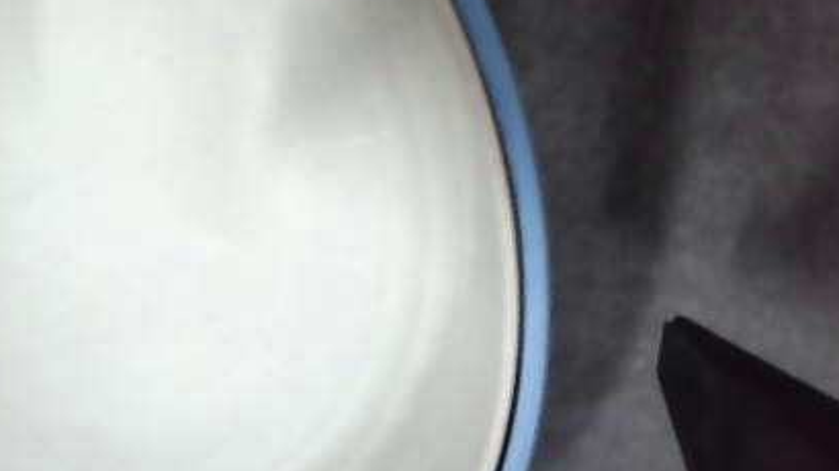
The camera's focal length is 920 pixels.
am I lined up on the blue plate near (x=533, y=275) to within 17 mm Nope
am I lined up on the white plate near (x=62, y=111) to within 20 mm Nope
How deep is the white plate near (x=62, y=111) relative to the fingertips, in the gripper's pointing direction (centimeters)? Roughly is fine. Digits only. 7
